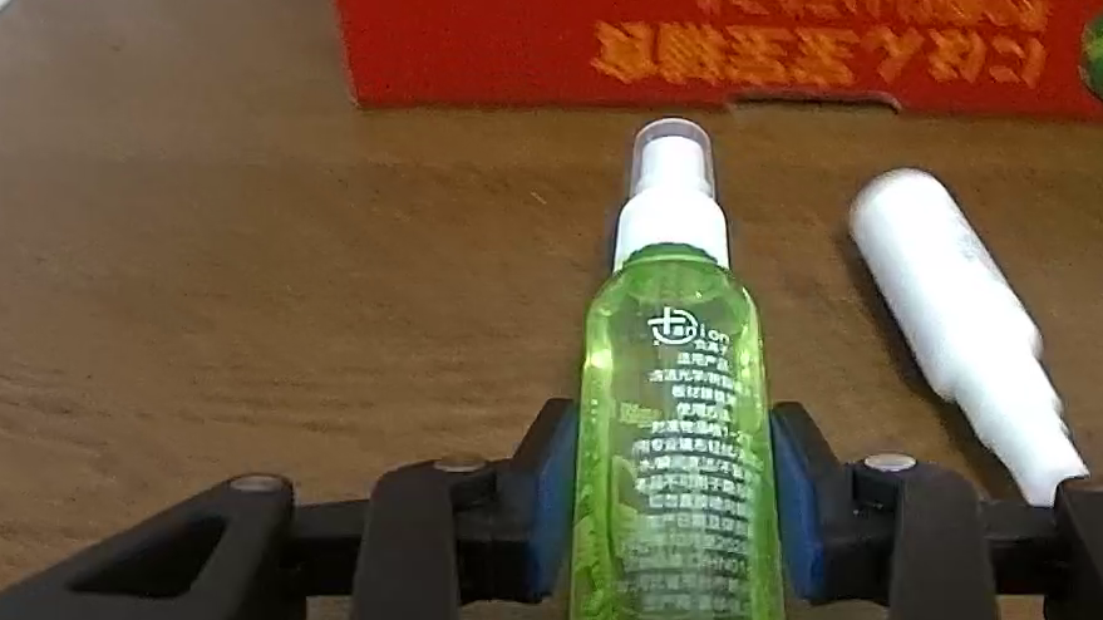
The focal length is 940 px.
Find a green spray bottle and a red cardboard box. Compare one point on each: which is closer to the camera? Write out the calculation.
Green spray bottle: pixel (671, 518), depth ≈ 12.3 cm
Red cardboard box: pixel (651, 14), depth ≈ 29.5 cm
Compare the depths: 12.3 < 29.5
Answer: green spray bottle
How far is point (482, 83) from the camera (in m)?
0.31
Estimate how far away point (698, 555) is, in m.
0.12
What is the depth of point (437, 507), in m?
0.09
